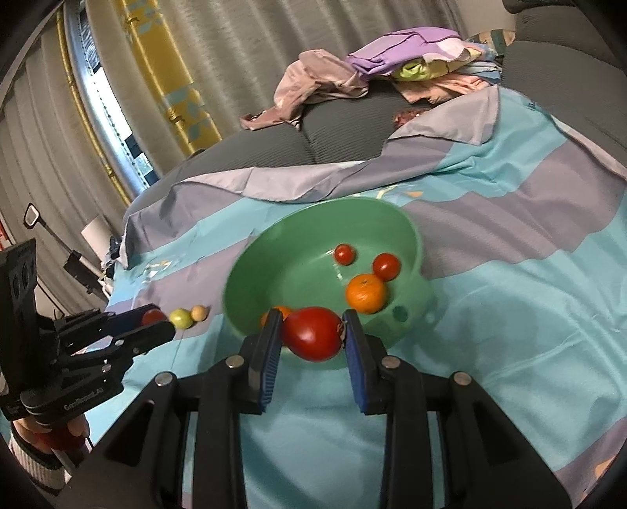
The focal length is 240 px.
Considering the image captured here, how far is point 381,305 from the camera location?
0.229 m

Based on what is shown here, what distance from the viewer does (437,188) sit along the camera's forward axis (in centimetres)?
38.0

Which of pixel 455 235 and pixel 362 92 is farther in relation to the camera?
pixel 362 92

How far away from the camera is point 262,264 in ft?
0.992

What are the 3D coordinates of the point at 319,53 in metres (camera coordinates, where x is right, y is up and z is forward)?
(0.010, 0.470, 0.412)

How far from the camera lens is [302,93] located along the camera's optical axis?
48.5 cm

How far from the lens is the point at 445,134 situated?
15.59 inches

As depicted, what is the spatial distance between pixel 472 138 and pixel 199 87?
1.097 m

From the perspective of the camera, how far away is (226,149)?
605 millimetres

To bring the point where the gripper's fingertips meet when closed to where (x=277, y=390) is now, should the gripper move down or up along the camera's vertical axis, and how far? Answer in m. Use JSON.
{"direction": "down", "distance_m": 0.097}

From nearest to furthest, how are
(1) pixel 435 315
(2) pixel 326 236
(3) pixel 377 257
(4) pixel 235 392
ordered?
1. (4) pixel 235 392
2. (1) pixel 435 315
3. (3) pixel 377 257
4. (2) pixel 326 236

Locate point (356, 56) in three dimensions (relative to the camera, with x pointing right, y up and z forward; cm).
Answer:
(9.9, 47.2, 41.8)

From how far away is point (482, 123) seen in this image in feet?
1.115

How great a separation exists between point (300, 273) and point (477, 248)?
0.775ft

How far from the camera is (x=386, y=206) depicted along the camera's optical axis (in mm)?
248

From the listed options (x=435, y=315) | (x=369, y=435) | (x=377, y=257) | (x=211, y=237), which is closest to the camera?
(x=369, y=435)

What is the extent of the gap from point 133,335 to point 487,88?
0.655 metres

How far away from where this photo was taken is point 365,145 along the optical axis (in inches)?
20.78

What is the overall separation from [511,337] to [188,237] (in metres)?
0.749

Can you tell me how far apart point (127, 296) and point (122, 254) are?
0.206 meters

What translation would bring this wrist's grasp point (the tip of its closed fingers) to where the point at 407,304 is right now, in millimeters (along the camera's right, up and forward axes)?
(62, 4, 24)

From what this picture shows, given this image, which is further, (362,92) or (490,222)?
(362,92)

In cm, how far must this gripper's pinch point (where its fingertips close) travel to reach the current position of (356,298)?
11.0

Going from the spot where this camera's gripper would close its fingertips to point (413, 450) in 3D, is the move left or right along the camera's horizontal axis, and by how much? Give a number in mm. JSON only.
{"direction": "right", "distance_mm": 23}

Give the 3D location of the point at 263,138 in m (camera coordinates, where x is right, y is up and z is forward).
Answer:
(-0.135, 0.314, 0.578)

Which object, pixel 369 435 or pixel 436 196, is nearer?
pixel 369 435

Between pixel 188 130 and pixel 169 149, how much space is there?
0.574 feet
